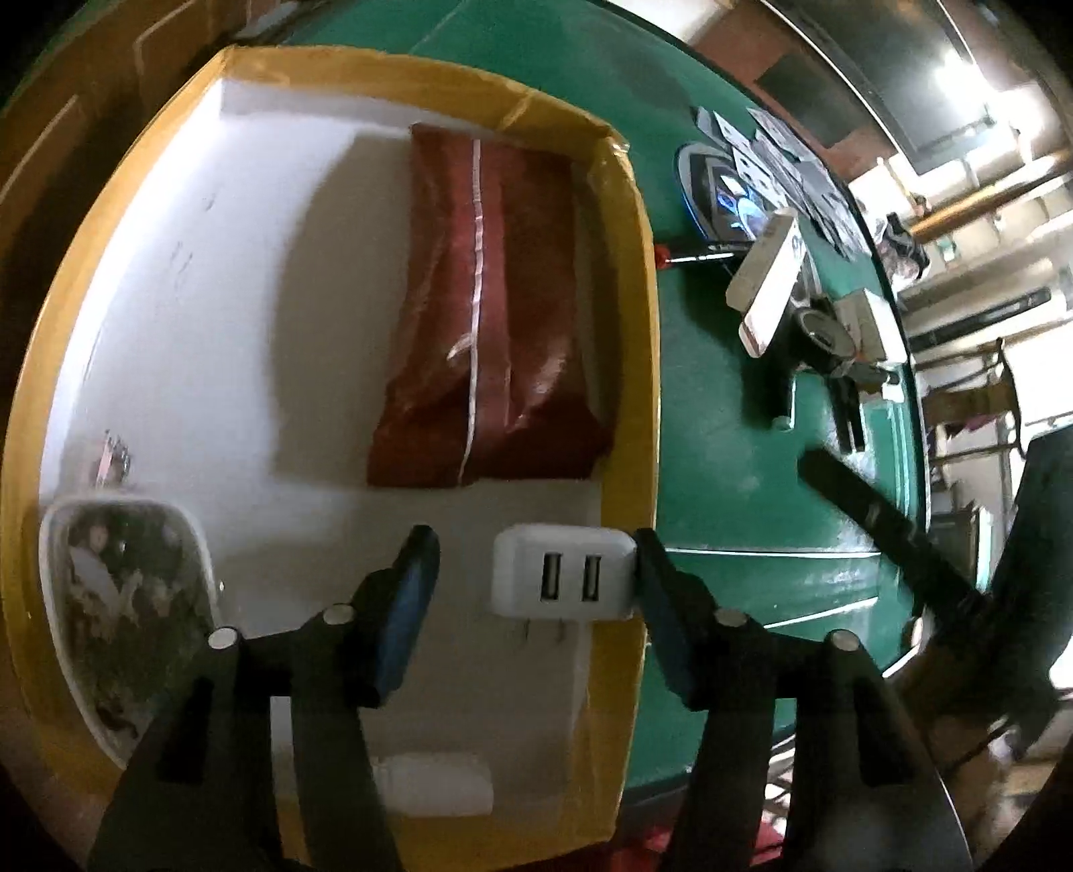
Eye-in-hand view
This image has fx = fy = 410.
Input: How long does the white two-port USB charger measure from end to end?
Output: End to end, the white two-port USB charger spans about 3.7 cm.
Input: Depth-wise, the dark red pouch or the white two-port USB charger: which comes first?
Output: In the comparison between the dark red pouch and the white two-port USB charger, the closer to the camera is the white two-port USB charger.
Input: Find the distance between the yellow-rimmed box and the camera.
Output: The distance between the lens and the yellow-rimmed box is 15.2 cm.
